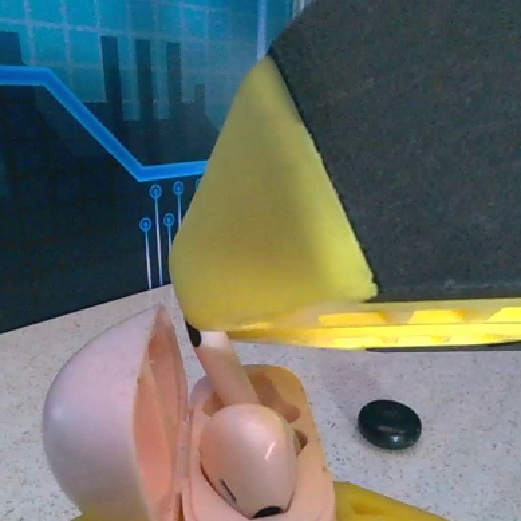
With x increasing rightward, is the step dx from the image centre to the smooth pale pink charging case @ <122, 427> positive?
No

Which direction of camera yaw, right or left, would take the smooth pale pink charging case @ <122, 427> farther from the middle of the image?
Right

